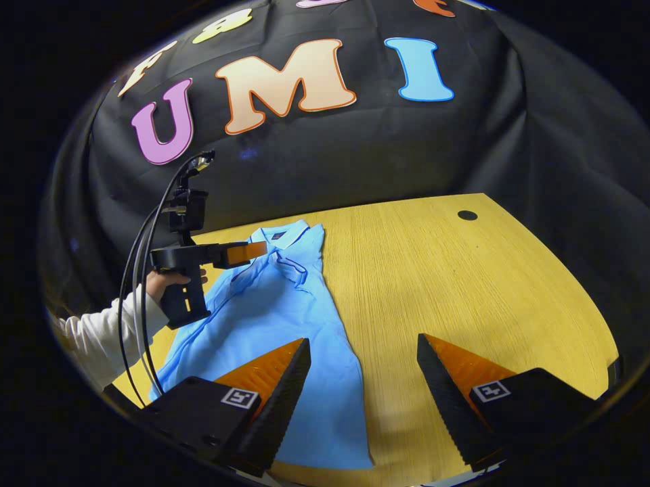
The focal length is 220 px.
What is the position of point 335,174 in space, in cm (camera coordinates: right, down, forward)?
(2.5, -22.2, 59.1)

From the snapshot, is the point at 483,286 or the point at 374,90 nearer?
the point at 483,286

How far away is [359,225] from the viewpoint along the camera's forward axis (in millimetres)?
549

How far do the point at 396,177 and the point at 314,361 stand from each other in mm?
567

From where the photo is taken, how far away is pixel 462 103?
41.3 centimetres

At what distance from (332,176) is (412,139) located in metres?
0.260

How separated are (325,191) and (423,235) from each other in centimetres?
32.0

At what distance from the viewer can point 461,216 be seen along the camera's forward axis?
18.88 inches

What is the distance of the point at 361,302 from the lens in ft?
1.130

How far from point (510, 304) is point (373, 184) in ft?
1.649

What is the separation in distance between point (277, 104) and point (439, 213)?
555 mm

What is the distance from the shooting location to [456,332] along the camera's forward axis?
0.805ft

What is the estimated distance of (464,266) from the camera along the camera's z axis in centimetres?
34.3

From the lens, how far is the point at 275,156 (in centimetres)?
55.7

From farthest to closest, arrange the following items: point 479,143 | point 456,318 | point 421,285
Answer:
point 479,143 > point 421,285 > point 456,318

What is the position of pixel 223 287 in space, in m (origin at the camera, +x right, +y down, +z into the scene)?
(-0.230, 0.106, 0.437)

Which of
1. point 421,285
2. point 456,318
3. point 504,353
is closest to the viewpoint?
point 504,353

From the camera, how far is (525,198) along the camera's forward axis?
1.871 ft

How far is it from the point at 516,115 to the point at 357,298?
0.887 m

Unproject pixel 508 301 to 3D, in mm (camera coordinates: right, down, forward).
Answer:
(295, 109, 249)

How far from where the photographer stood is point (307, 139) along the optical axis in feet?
1.723

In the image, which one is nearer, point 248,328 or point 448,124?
point 248,328

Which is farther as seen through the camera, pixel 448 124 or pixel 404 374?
pixel 448 124
